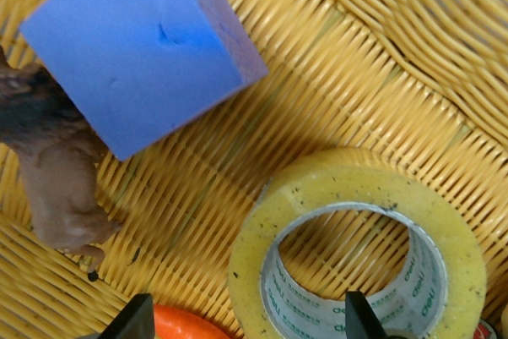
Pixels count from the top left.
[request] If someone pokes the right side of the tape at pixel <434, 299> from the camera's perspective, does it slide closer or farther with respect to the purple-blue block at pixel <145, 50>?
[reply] closer
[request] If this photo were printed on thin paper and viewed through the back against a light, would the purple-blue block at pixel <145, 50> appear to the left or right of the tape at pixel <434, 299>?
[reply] right
